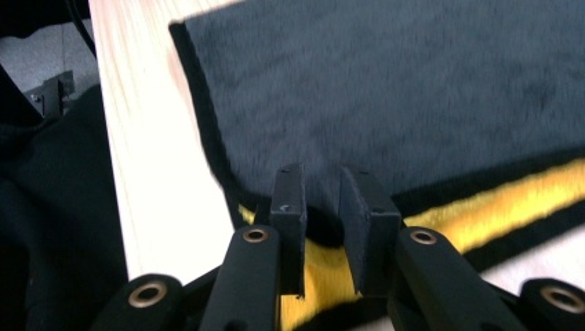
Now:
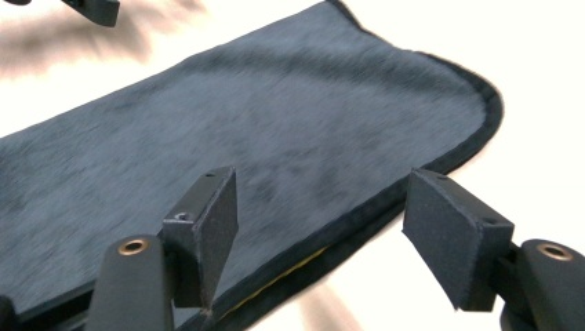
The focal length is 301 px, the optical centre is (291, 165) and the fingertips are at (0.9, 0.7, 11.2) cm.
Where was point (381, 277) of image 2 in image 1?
out of view
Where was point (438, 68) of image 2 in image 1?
out of view
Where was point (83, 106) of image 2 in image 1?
out of view
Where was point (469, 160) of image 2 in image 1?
out of view
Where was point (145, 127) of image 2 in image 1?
[354, 15]
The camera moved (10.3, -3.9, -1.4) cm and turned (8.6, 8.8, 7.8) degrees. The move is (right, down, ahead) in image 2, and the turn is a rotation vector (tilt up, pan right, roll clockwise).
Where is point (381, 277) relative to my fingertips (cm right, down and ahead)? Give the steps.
In image 1: out of view, so can't triangulate
Estimated depth ≈ 14.7 cm
Right of the camera = (x - centre x) · depth / focal length = (381 - 291) · 14.7 / 301 = 4.4 cm
Down from the camera = (y - centre y) · depth / focal length = (277 - 165) · 14.7 / 301 = 5.5 cm
Offset = (right, down, depth) - fingertips = (4.4, 5.5, 14.7) - (0.9, 0.7, 11.2) = (3.5, 4.8, 3.5) cm
Is that point where the fingertips would close? no
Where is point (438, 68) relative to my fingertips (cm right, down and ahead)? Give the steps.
In image 1: out of view, so can't triangulate
Estimated depth ≈ 20.3 cm
Right of the camera = (x - centre x) · depth / focal length = (438 - 291) · 20.3 / 301 = 9.9 cm
Down from the camera = (y - centre y) · depth / focal length = (68 - 165) · 20.3 / 301 = -6.5 cm
Offset = (right, down, depth) - fingertips = (9.9, -6.5, 20.3) - (0.9, 0.7, 11.2) = (9.0, -7.2, 9.1) cm
Is that point where the fingertips would close? no
